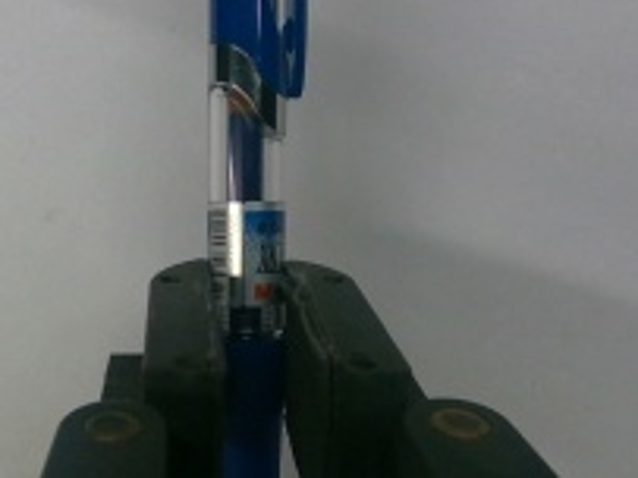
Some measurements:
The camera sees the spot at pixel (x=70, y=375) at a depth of 13.7 cm.
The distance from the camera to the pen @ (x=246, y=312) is 9.3 cm.
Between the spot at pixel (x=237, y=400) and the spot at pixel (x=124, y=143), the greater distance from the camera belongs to the spot at pixel (x=124, y=143).
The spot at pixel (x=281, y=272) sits 9.7 cm from the camera.
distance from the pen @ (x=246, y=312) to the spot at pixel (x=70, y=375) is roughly 6.4 cm
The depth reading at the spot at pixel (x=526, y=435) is 13.7 cm.
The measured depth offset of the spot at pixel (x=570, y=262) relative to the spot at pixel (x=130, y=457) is 7.8 cm.
